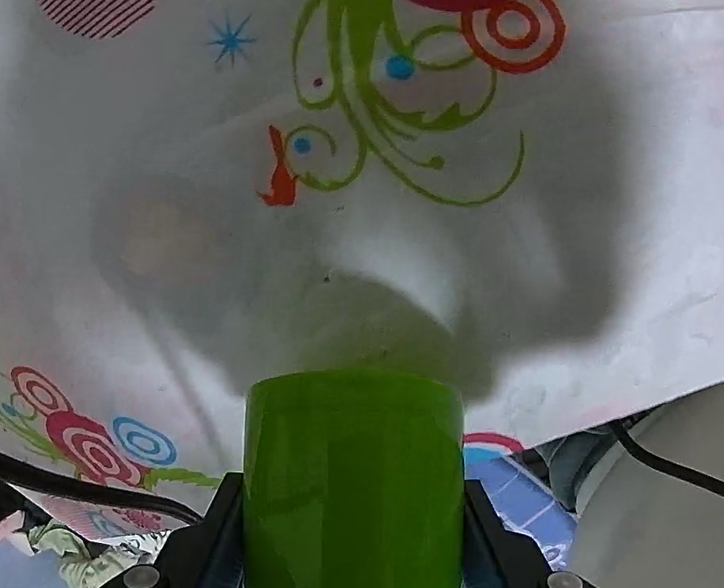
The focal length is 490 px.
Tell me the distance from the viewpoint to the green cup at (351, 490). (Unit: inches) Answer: 3.2 in.
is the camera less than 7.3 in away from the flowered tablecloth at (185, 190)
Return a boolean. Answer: True
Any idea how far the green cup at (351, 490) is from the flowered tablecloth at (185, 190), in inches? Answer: 2.8 in.
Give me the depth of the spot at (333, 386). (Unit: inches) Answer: 3.5 in.
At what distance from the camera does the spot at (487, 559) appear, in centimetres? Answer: 8.0 cm.
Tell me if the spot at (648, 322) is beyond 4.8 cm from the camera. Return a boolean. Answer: True
